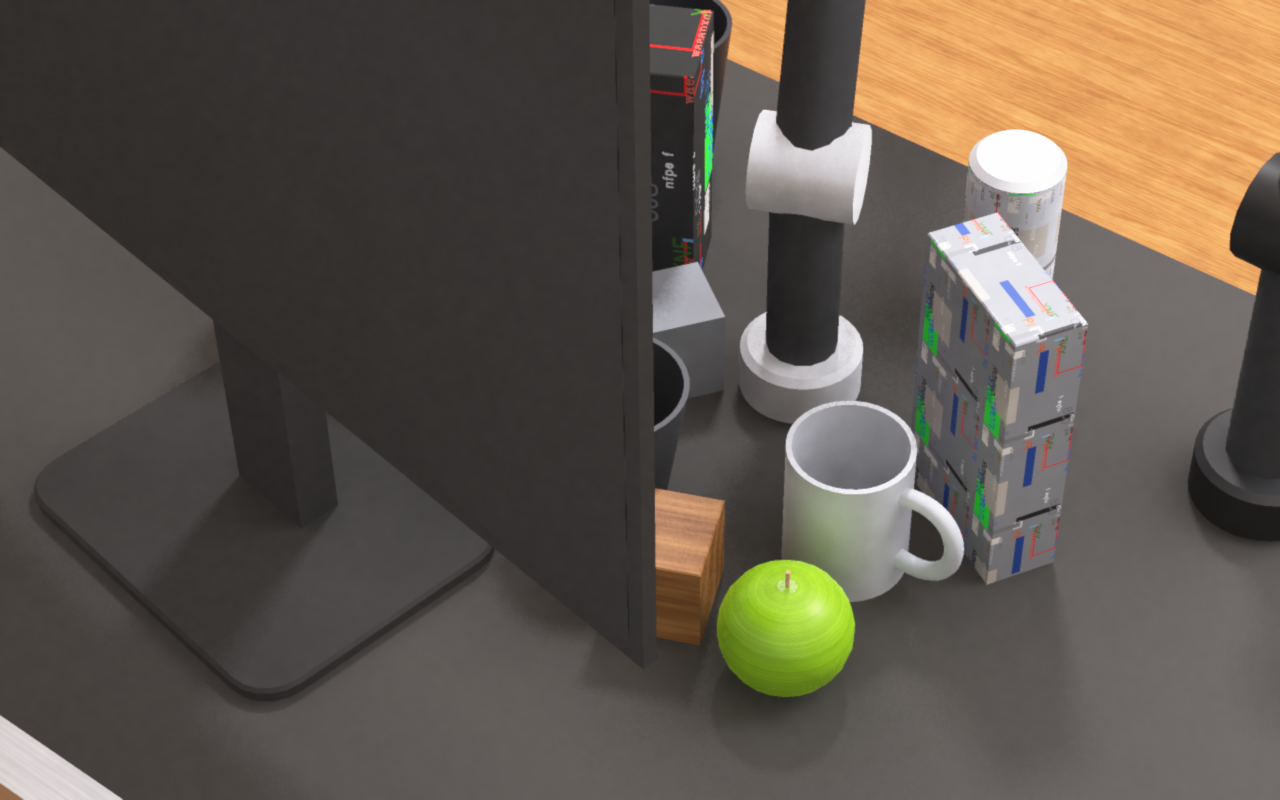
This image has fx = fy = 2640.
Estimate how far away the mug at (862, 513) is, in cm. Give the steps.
Actual span ≈ 10.3 cm
Edge pixels: (833, 402), (883, 592)
Span in pixels = √((883 - 833)² + (592 - 402)²) = 196 px
Distance = focal length × actual span / span in pixels = 2640 × 10.3 / 196 = 138.7 cm
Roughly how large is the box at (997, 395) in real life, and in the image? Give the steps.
Actual span ≈ 19.0 cm
Edge pixels: (982, 578), (1011, 230)
Span in pixels = √((1011 - 982)² + (578 - 230)²) = 349 px
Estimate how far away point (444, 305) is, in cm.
113.2
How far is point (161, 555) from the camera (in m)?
1.396
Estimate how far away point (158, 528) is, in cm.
141.0
